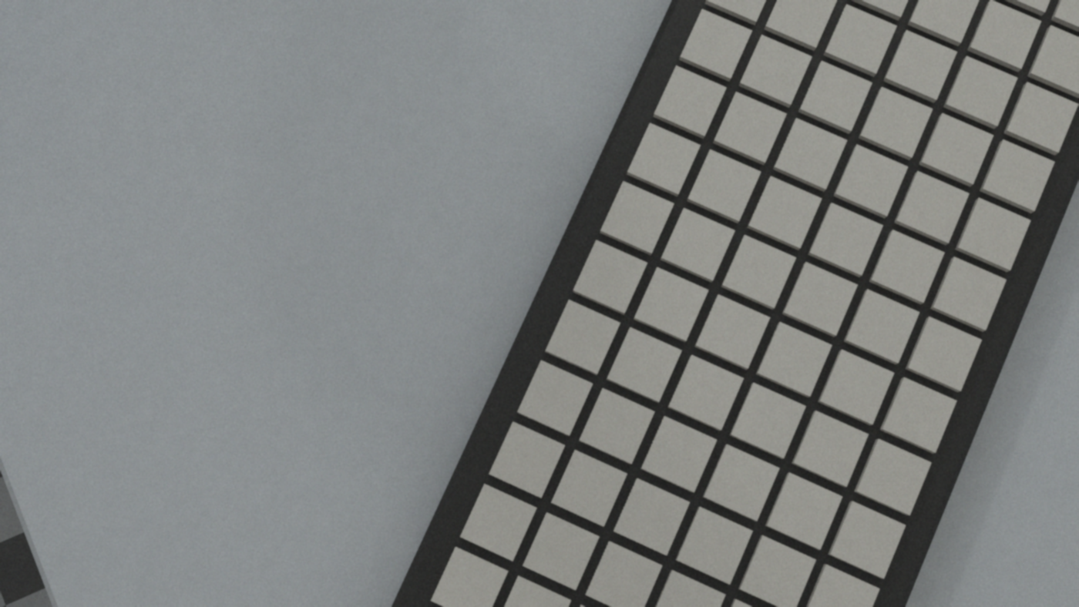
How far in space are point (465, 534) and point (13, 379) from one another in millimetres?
142

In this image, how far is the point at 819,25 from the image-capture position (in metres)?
0.43

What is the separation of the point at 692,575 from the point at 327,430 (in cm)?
11.3

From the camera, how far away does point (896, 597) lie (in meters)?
0.41

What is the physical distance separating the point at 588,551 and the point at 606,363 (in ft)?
0.17

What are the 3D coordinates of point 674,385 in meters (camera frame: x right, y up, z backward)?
(0.038, -0.023, -0.415)

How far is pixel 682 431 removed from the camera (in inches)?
16.15

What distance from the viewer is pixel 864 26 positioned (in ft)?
1.41

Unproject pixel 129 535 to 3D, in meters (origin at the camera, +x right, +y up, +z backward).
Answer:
(-0.118, -0.067, -0.421)

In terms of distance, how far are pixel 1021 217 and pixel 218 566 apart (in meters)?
0.25

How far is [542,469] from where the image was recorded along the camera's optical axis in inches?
16.07

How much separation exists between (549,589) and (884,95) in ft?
0.56

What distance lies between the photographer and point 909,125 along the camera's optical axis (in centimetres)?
42.5

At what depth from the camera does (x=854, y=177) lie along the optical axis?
42.2 centimetres

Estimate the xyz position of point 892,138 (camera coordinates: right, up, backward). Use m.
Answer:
(0.102, 0.048, -0.424)

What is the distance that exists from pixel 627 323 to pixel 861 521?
0.279 ft

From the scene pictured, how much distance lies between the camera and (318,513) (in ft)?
1.39

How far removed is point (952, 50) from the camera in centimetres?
42.9
